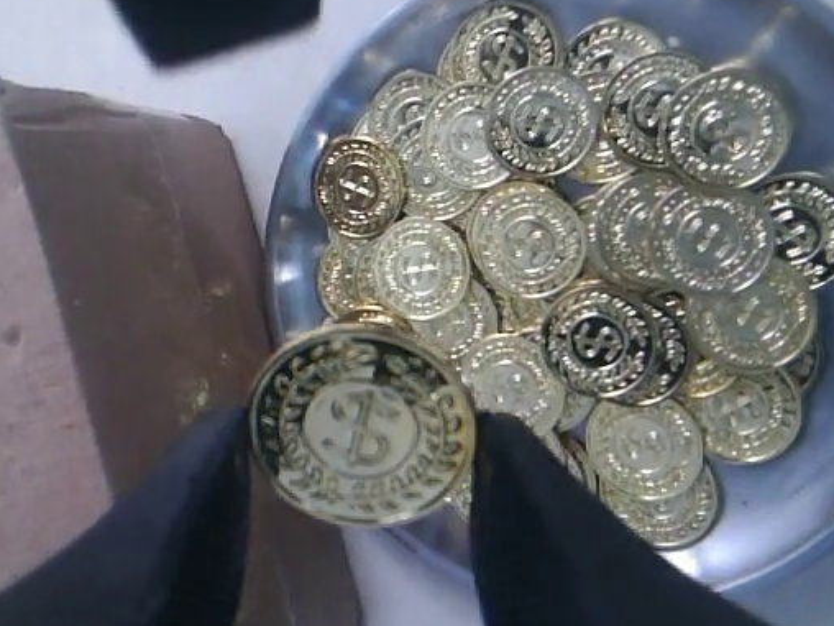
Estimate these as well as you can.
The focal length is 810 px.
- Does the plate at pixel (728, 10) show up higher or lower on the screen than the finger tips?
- Higher
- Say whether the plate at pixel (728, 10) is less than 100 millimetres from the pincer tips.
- No
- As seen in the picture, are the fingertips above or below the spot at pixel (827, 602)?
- Above
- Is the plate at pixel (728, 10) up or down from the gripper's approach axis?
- Up
